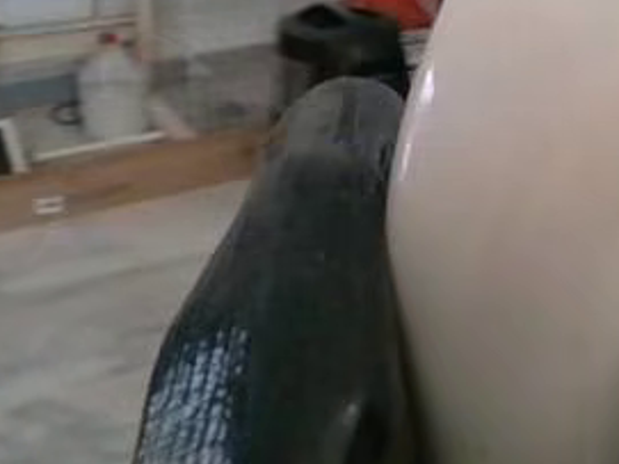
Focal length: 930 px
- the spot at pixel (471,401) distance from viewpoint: 6.3 cm.
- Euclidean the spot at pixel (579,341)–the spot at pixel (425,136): 1.7 cm.
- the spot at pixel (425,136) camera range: 6.0 cm.
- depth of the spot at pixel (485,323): 6.1 cm.
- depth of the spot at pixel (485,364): 6.2 cm.
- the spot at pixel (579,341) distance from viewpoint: 6.0 cm.
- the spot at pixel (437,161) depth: 5.9 cm.
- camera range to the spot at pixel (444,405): 6.4 cm.
